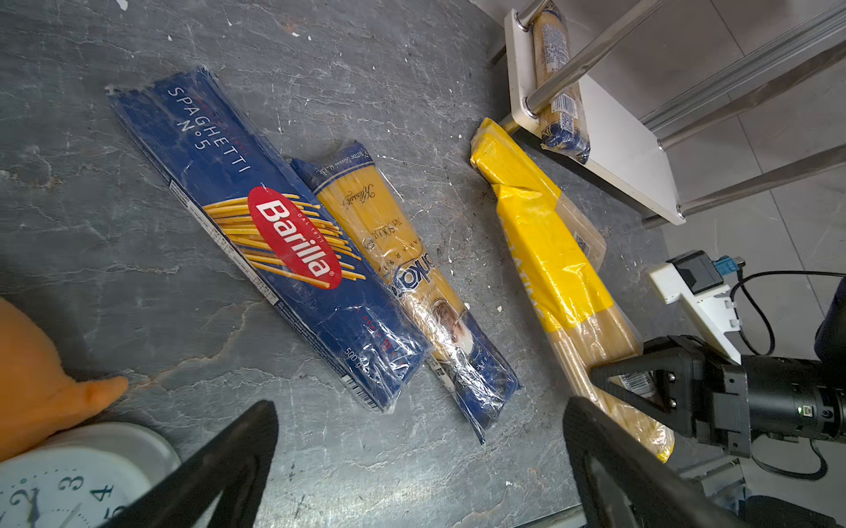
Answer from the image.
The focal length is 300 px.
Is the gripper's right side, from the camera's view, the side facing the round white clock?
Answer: no
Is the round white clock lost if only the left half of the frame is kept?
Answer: no
